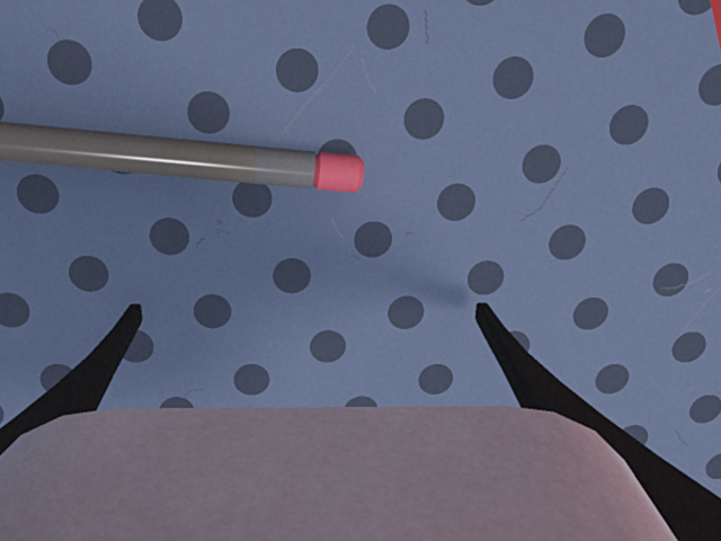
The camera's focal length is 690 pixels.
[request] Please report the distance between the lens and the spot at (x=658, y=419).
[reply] About 17.3 centimetres.
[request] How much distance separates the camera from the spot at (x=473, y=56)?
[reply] About 13.5 centimetres.
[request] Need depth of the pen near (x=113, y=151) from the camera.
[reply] About 12.6 centimetres.
